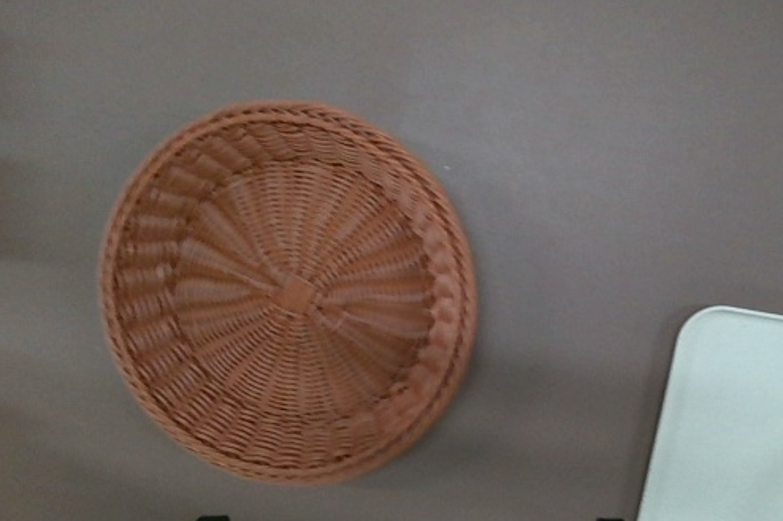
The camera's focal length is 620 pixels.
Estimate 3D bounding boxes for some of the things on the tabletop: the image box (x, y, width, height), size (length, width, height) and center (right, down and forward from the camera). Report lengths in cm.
1. brown wicker basket: [100, 103, 377, 382]; [28.1, 28.1, 6.2]; [-7.4, 3.0, 50.1] cm

